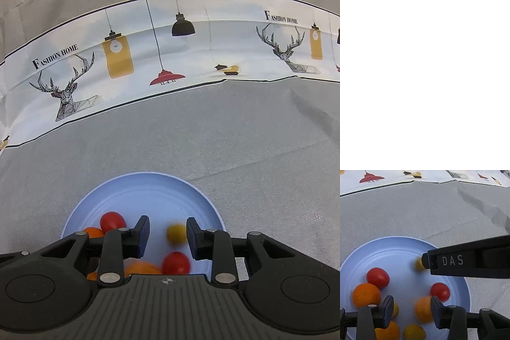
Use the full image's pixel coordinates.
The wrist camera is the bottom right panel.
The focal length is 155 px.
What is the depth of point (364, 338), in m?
0.07
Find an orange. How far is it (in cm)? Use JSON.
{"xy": [423, 310], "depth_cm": 20.1}
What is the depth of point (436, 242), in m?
0.32
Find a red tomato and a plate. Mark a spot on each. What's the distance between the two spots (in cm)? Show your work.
Red tomato: pixel (377, 277), depth ≈ 21.2 cm
Plate: pixel (348, 272), depth ≈ 21.7 cm
Gap in the image plane ≈ 4.7 cm
Depth gap = 21.7 - 21.2 = 0.5 cm
Total distance = √(gap in the image plane² + depth gap²) = √(4.7² + 0.5²) = 4.7 cm
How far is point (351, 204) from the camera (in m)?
0.33
